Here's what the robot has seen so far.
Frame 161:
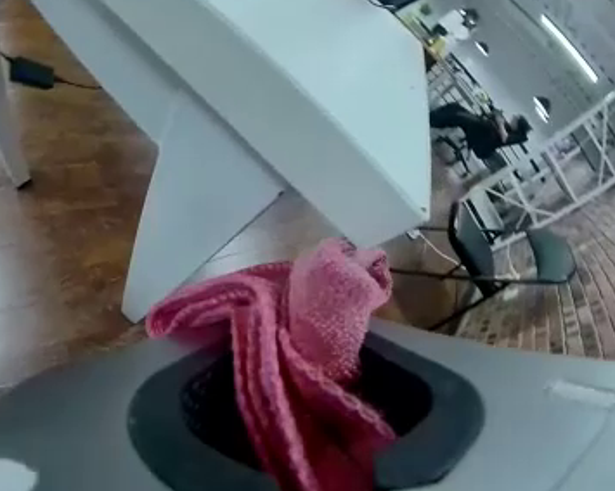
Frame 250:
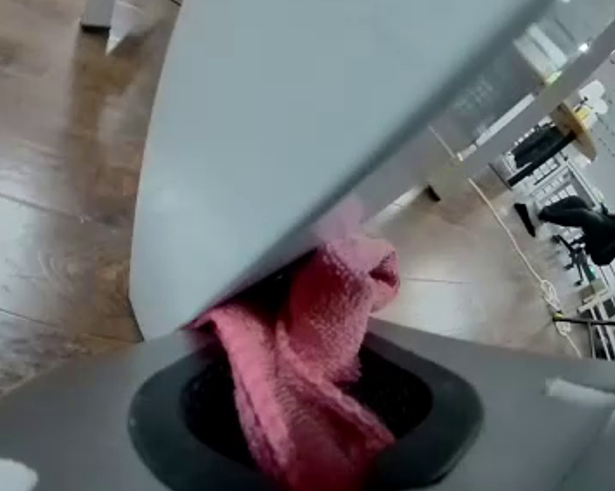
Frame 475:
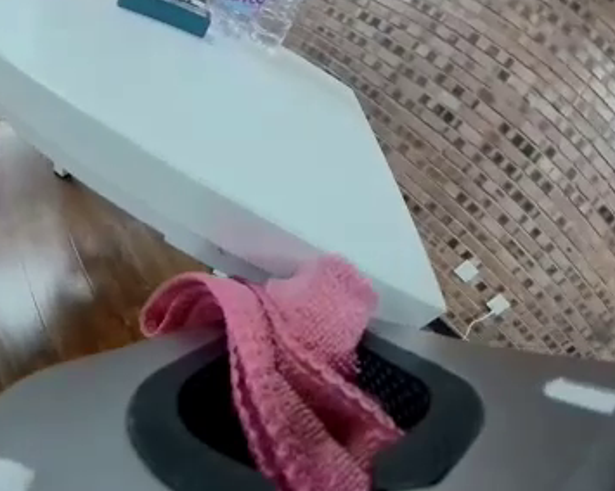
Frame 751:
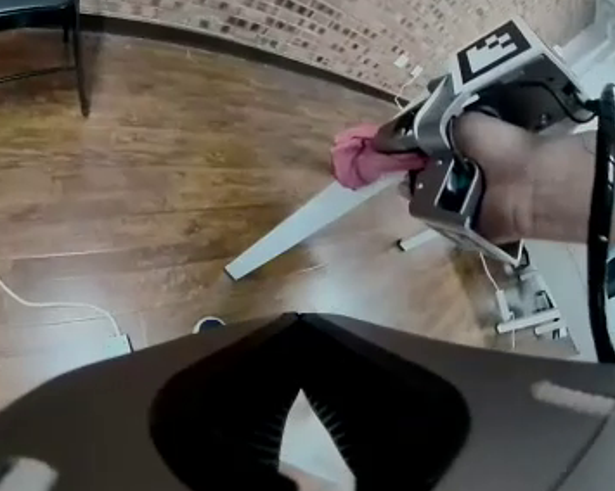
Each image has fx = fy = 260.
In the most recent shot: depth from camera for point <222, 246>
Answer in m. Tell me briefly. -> The camera is separated from point <222, 246> by 0.76 meters.
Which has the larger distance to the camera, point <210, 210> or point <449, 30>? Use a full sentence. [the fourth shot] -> Of point <210, 210> and point <449, 30>, the one with the larger depth is point <449, 30>.
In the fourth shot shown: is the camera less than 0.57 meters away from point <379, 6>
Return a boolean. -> false
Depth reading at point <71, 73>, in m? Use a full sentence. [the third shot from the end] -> From where the picture was taken, point <71, 73> is about 0.23 meters away.
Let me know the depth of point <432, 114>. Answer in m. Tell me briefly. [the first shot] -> The photo places point <432, 114> at a depth of 2.94 meters.
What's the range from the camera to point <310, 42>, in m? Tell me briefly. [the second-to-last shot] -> The camera sees point <310, 42> at a depth of 1.16 meters.
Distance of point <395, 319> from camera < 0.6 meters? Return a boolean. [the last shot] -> false
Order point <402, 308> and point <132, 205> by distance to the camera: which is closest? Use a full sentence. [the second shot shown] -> Of the two, point <402, 308> and point <132, 205>, the one nearest the camera is point <132, 205>.
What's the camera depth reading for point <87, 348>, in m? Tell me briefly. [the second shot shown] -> The camera sees point <87, 348> at a depth of 0.18 meters.
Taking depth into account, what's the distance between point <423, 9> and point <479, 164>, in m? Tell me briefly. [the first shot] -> Point <423, 9> and point <479, 164> sit about 2.36 meters from each other.
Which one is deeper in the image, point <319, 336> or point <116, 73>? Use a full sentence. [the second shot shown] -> Out of point <116, 73> and point <319, 336>, the one further from the camera is point <116, 73>.
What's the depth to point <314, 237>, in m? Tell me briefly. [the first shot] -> Judging by eye, point <314, 237> is 1.14 meters from the camera.
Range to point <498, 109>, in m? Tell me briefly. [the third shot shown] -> Point <498, 109> appears at a camera distance of 0.91 meters.
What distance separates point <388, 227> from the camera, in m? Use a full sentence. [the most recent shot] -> The distance from the camera to point <388, 227> comes out to 1.11 meters.
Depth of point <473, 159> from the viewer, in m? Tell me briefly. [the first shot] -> Point <473, 159> has a depth from the camera of 3.31 meters.
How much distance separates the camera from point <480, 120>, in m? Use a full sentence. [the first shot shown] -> The estimated depth of point <480, 120> from the camera is 2.67 meters.
